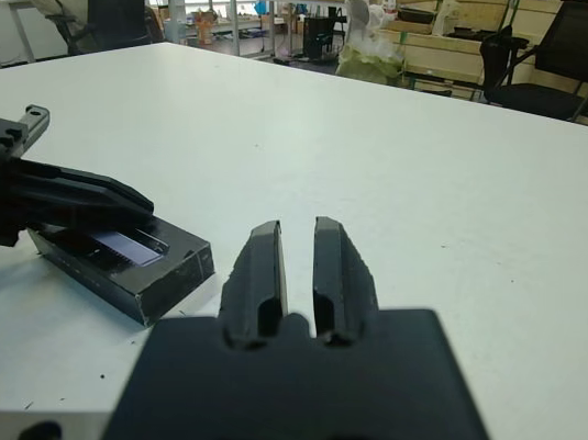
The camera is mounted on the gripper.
- Estimate depth: the point at (1, 229). (in inches)
- approx. 7.4 inches
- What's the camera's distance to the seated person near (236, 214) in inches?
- I'd need a view that shows the seated person, and this one doesn't.
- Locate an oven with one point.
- The camera can't see the oven from here.
- At which pixel can you see any box, and how far away, in inches?
- (165, 279), 7.2 inches
